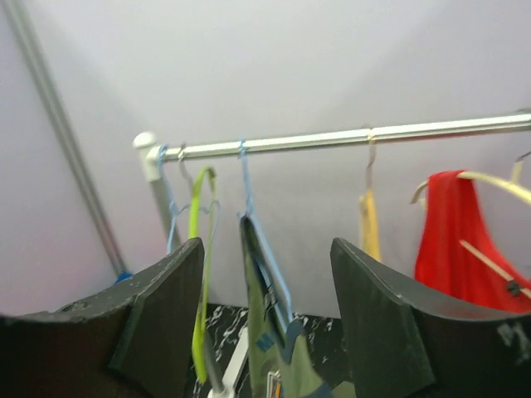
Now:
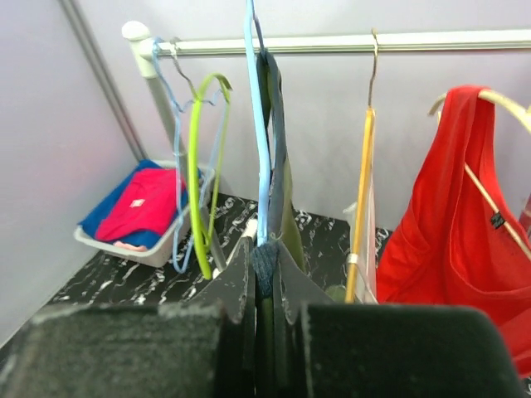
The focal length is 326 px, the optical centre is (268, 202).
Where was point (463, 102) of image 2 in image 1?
[446, 183]
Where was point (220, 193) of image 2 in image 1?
[208, 303]
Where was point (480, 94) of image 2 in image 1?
[460, 174]
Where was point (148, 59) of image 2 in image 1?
[153, 163]
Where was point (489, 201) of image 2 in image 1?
[499, 271]
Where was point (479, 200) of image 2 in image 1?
[483, 272]
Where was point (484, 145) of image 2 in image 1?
[475, 219]
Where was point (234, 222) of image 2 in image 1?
[225, 333]
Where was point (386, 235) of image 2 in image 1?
hidden
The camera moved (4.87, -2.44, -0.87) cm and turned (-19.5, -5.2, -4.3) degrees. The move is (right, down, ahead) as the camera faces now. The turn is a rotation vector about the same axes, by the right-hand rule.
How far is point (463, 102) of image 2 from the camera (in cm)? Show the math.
Same point in image 1: (446, 183)
Lens distortion: small
With the camera's turn undone = (446, 183) rotated by (19.5, 5.2, 4.3) degrees = (508, 77)
Disparity in x = 508 - 463 = 45 px
Pixels from centre = 508 - 268 = 240 px
Depth = (focal length × move right - pixels from centre × move ahead) / disparity = (326 × 4.87 - 240 × (-0.87)) / 45 = (1587.62 - (-208.8)) / 45 = 1796.42 / 45 = 39.9 cm
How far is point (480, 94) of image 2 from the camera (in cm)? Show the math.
Same point in image 1: (460, 174)
Lens distortion: small
With the camera's turn undone = (460, 174) rotated by (19.5, 5.2, 4.3) degrees = (529, 67)
Disparity in x = 529 - 480 = 49 px
Pixels from centre = 529 - 268 = 261 px
Depth = (focal length × move right - pixels from centre × move ahead) / disparity = (326 × 4.87 - 261 × (-0.87)) / 49 = (1587.62 - (-227.07)) / 49 = 1814.69 / 49 = 37.0 cm
